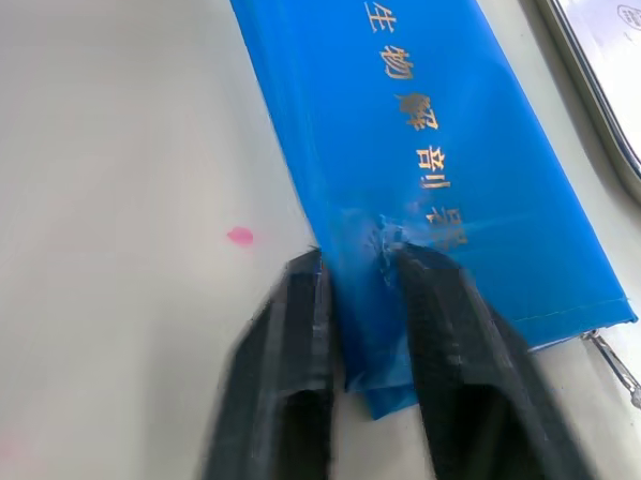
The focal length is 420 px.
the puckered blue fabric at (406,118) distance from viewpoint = 0.115 meters
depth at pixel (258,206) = 0.106 meters
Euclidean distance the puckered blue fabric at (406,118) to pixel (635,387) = 0.100 meters
